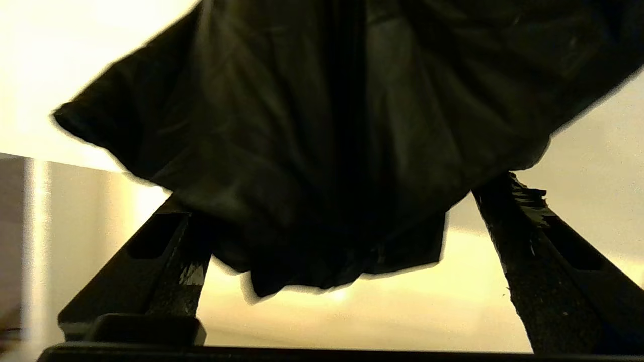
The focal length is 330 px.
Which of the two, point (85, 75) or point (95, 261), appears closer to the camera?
point (85, 75)

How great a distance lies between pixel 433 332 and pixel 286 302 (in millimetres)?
151

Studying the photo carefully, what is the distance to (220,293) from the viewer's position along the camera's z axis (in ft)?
1.034

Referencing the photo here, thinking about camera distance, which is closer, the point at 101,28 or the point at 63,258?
the point at 101,28

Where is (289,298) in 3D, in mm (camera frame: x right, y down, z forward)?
(-33, 114, 316)

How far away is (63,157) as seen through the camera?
0.167 meters

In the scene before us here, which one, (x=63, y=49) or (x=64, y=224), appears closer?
(x=63, y=49)

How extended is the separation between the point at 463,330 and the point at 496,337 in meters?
0.034

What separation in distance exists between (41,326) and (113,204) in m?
0.114

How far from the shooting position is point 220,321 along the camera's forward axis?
32.2 centimetres

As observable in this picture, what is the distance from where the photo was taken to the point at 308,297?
0.316 meters

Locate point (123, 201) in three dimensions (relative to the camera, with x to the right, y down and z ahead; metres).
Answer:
(-0.188, 0.018, 0.301)

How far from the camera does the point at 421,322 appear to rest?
0.319 meters

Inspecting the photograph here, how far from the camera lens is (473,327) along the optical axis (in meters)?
0.319

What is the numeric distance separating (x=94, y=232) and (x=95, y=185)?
0.045 meters

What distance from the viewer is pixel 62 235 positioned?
10.82 inches

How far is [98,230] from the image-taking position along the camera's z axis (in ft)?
1.006

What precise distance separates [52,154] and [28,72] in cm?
4.1

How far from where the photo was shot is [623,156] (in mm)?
163

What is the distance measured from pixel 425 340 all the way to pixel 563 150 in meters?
0.238

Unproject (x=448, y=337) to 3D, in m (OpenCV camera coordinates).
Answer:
(0.125, 0.156, 0.322)
